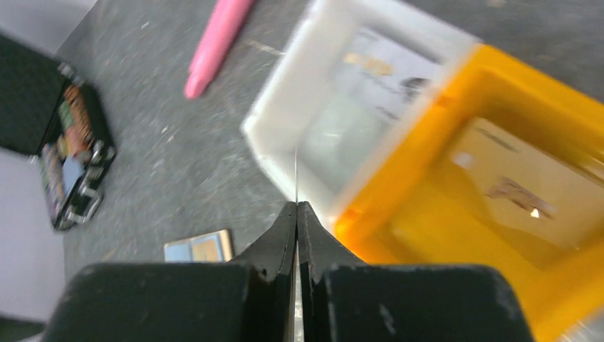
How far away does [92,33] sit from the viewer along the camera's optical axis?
0.674 metres

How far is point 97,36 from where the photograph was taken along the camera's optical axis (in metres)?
0.656

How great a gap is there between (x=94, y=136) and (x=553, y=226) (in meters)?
0.681

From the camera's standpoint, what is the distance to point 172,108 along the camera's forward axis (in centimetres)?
47.9

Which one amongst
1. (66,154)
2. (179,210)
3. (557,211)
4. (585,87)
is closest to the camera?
(557,211)

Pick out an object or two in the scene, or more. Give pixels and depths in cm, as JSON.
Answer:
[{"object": "pale card", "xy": [377, 75], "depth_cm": 24.9}]

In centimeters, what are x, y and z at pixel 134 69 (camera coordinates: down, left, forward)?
(-18.6, 30.0, 55.3)

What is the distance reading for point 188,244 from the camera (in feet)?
1.430

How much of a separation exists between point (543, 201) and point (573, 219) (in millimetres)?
16

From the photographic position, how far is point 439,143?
20.6 centimetres

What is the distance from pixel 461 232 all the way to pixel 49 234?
953 mm

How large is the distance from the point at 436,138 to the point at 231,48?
30.2cm

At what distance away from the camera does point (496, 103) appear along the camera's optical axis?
0.182 meters

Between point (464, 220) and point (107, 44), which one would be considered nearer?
point (464, 220)

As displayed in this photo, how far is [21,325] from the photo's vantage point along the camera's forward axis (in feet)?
1.146

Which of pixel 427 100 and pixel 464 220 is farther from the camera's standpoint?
pixel 464 220

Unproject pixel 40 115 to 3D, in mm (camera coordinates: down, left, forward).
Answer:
(-128, 584, 683)

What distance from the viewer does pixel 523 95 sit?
0.509 feet
